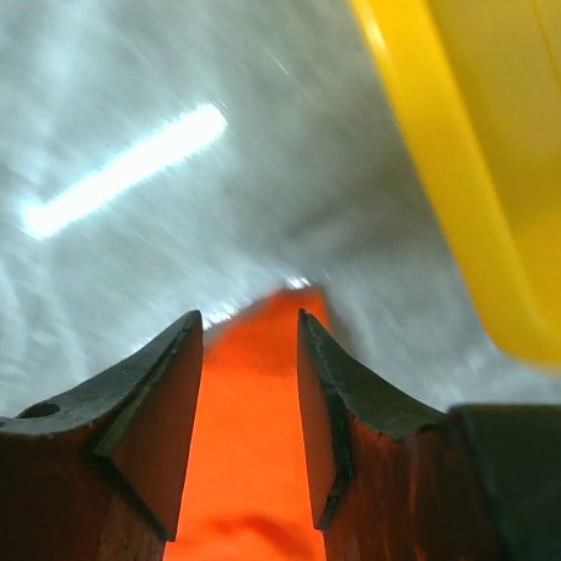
How far must the fingertips go to be at the yellow plastic tray @ [516, 70], in inches?
Answer: 4 inches
